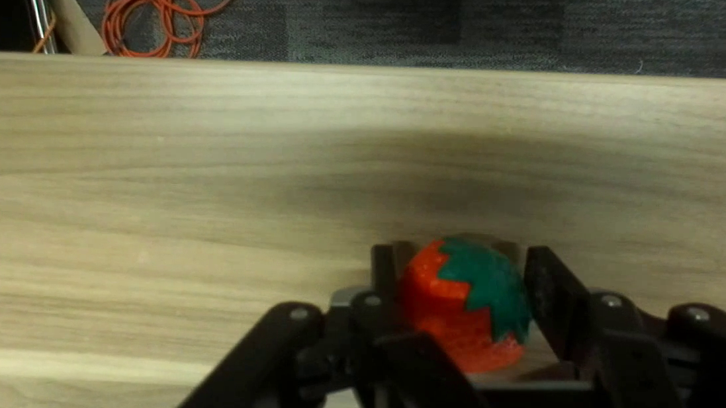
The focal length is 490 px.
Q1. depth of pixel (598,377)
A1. Roughly 3.7 in.

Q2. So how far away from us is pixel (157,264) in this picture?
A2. It's about 7.4 in away.

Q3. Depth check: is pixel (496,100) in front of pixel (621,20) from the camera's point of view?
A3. Yep.

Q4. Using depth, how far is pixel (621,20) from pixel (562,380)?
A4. Around 48.0 in, point to point.

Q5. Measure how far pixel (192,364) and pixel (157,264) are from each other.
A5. 1.7 in

